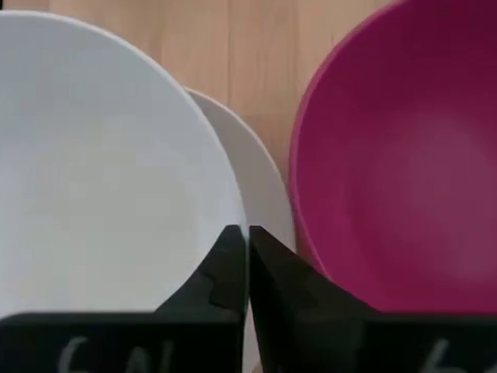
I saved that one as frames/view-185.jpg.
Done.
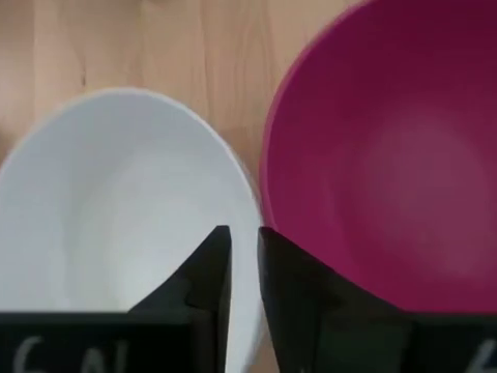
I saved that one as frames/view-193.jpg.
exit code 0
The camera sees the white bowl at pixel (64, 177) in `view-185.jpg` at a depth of 0.130 metres.
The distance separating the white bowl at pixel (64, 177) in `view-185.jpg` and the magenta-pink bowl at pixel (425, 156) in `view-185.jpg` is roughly 0.182 metres.
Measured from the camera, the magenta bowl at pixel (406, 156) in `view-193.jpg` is 0.188 metres away.
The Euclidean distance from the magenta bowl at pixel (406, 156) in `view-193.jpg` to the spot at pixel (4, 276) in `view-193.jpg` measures 0.227 metres.
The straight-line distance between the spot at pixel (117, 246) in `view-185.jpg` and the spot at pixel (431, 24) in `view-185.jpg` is 0.161 metres.
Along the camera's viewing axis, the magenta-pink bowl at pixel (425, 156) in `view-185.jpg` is 0.191 metres out.
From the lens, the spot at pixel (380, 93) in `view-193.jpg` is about 0.177 metres away.
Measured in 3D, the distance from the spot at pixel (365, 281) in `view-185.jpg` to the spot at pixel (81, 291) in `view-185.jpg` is 0.135 metres.
